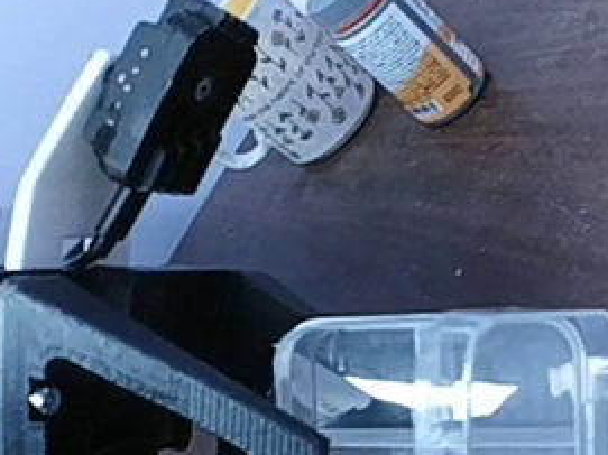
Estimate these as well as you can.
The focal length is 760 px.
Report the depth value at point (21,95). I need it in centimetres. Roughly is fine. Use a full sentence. The range from the camera to point (21,95) is 67 cm.
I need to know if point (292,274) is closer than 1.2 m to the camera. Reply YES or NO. YES.
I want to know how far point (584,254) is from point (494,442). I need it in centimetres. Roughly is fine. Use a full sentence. Point (584,254) and point (494,442) are 20 cm apart.
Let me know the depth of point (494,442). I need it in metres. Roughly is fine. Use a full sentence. Seen from the camera, point (494,442) lies at a depth of 0.14 m.
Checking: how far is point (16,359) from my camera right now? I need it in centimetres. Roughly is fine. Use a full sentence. From where the picture was taken, point (16,359) is about 16 cm away.
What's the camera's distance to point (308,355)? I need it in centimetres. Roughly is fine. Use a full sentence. Point (308,355) is at a depth of 16 cm.
